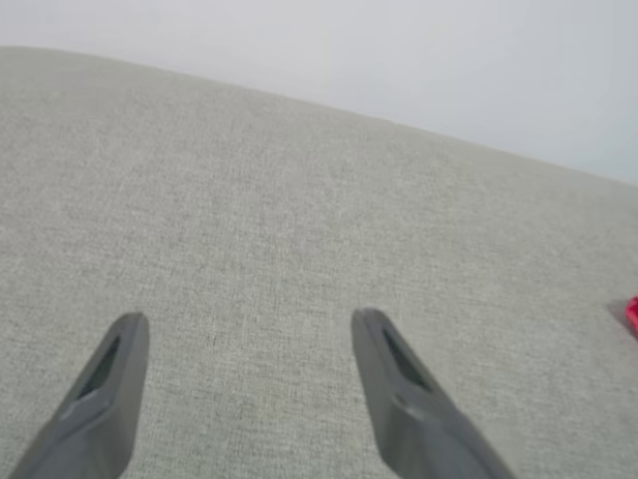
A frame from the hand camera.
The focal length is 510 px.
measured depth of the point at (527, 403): 233 mm
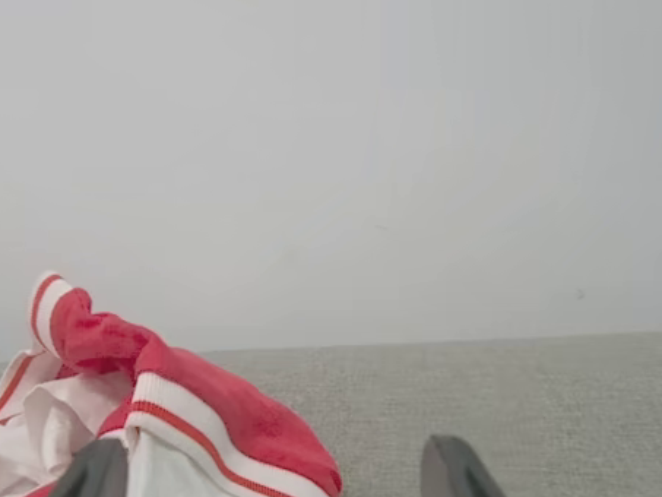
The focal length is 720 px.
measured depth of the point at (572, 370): 379 mm
